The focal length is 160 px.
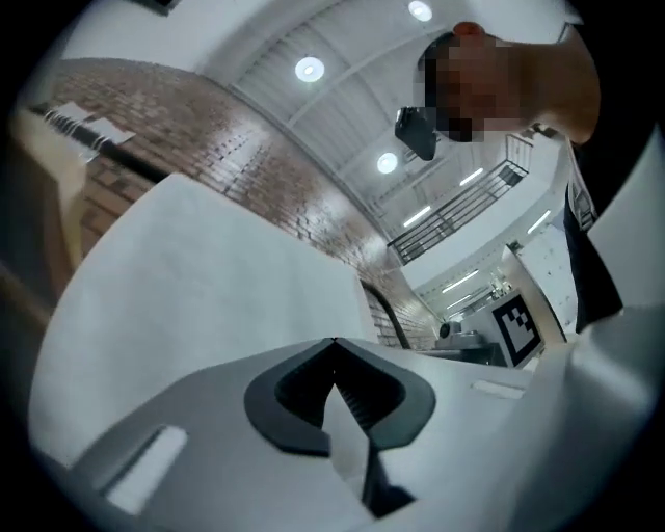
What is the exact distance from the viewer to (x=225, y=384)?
5.2 cm
